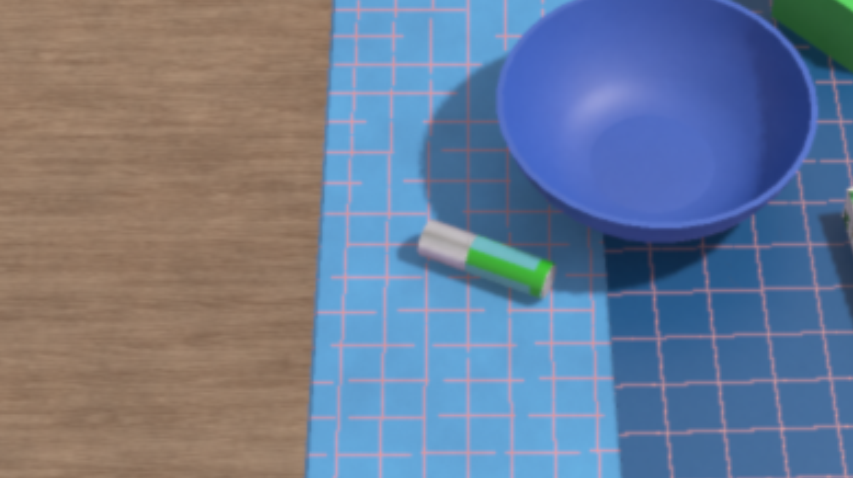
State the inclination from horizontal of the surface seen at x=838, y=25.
about 90 deg
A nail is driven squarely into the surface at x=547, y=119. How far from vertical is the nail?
about 45 deg
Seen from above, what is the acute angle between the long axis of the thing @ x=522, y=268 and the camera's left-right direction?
about 25 deg
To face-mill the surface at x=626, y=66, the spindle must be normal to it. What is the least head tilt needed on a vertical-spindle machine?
about 45 deg
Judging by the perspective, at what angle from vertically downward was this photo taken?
about 37 deg
